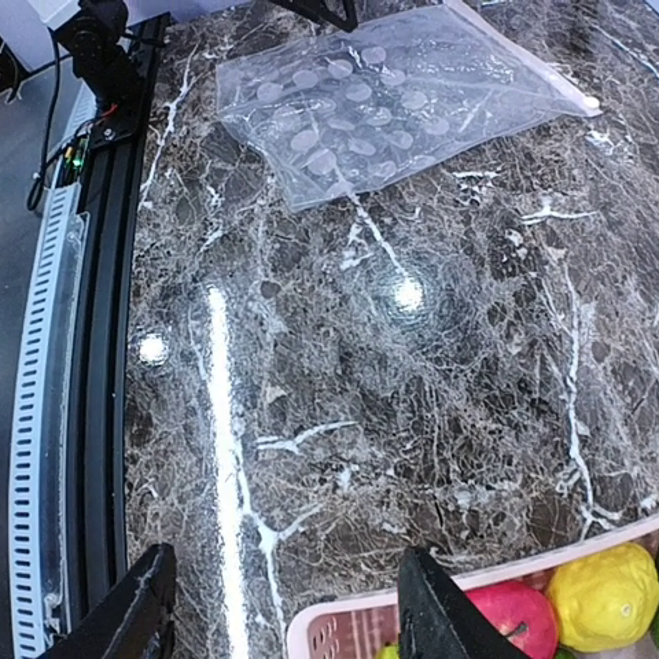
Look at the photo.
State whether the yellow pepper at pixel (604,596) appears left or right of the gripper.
right
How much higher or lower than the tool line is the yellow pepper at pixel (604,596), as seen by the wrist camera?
down by 104 millimetres
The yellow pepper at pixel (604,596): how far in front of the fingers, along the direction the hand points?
35 millimetres
